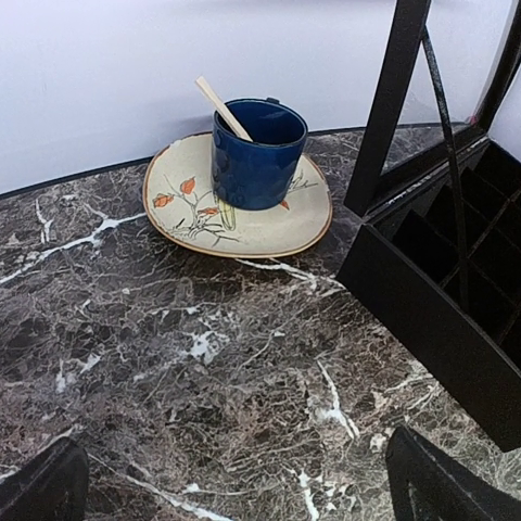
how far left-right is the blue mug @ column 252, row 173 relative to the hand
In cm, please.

right 1.8 cm

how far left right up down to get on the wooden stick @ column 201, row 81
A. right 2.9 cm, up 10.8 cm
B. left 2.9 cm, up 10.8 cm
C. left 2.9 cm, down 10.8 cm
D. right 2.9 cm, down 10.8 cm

B

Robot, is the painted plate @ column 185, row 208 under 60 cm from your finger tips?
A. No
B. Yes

B

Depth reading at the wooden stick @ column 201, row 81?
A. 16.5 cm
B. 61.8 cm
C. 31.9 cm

C

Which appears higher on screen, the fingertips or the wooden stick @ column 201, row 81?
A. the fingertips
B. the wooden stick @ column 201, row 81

B

